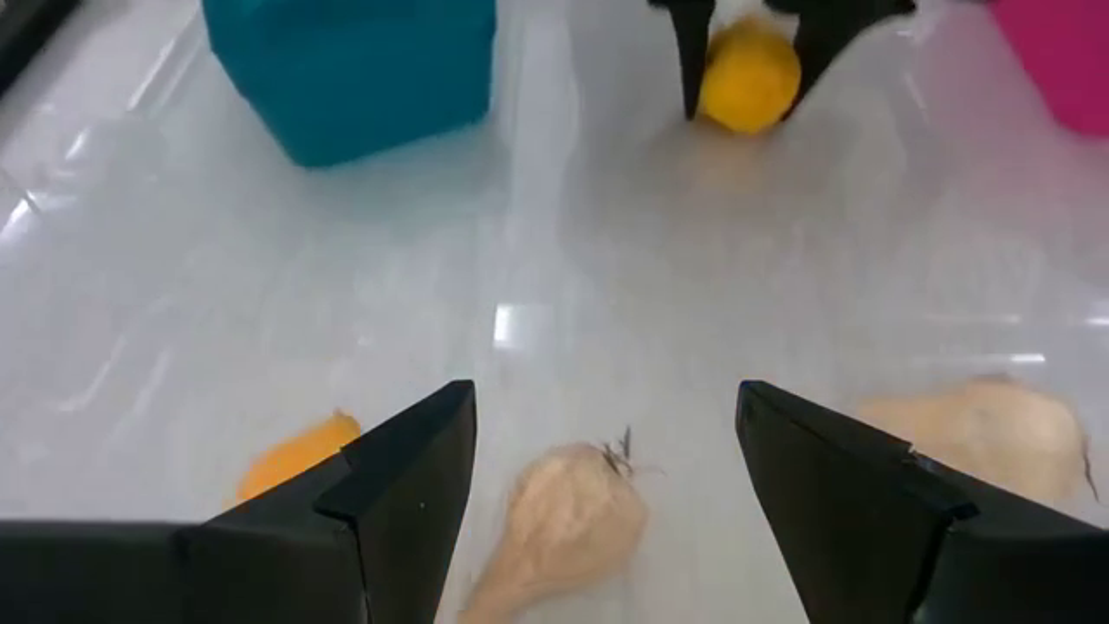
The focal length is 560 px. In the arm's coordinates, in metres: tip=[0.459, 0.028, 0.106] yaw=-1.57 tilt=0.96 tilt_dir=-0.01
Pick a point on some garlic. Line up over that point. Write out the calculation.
Garlic: pixel (576, 522)
Going straight down, the gripper lands at: (591, 516)
Gap right in the picture ~ -0.005 m
Gap up in the picture ~ -0.002 m
Picture right, in the arm's axes = (cos(yaw), sin(yaw)) = (cos(-1.57), sin(-1.57)) = (0.001, -1.000)
Picture up, in the arm's axes = (-sin(yaw), cos(yaw)) = (1.000, 0.001)
Move = gap right * picture right + gap up * picture up = -0.005 * (0.001, -1.000) + (-0.002) * (1.000, 0.001) = (-0.002, 0.005) m
Target = tip + move = (0.459, 0.028) + (-0.002, 0.005) = (0.457, 0.033) m
Distance to move = sqrt((-0.002)**2 + 0.005**2) = 0.005 m
Lined up before the move (within 0.02 m)? 0.005 < 0.02, so yes
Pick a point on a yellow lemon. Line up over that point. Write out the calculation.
Yellow lemon: pixel (752, 75)
Going straight down, the gripper lands at: (591, 516)
Gap right in the picture ~ 0.082 m
Gap up in the picture ~ 0.198 m
Picture right, in the arm's axes = (cos(yaw), sin(yaw)) = (cos(-1.57), sin(-1.57)) = (0.001, -1.000)
Picture up, in the arm's axes = (-sin(yaw), cos(yaw)) = (1.000, 0.001)
Move = gap right * picture right + gap up * picture up = 0.082 * (0.001, -1.000) + 0.198 * (1.000, 0.001) = (0.198, -0.082) m
Target = tip + move = (0.459, 0.028) + (0.198, -0.082) = (0.657, -0.054) m
Distance to move = sqrt(0.198**2 + (-0.082)**2) = 0.214 m
Lined up before the move (within 0.02 m)? 0.214 >= 0.02, so no
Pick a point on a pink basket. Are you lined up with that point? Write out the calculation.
Pink basket: pixel (1057, 28)
Going straight down, the gripper lands at: (591, 516)
Gap right in the picture ~ 0.267 m
Gap up in the picture ~ 0.260 m
Picture right, in the arm's axes = (cos(yaw), sin(yaw)) = (cos(-1.57), sin(-1.57)) = (0.001, -1.000)
Picture up, in the arm's axes = (-sin(yaw), cos(yaw)) = (1.000, 0.001)
Move = gap right * picture right + gap up * picture up = 0.267 * (0.001, -1.000) + 0.260 * (1.000, 0.001) = (0.260, -0.267) m
Target = tip + move = (0.459, 0.028) + (0.260, -0.267) = (0.719, -0.239) m
Distance to move = sqrt(0.260**2 + (-0.267)**2) = 0.373 m
Lined up (within 0.02 m)? 0.373 >= 0.02, so no
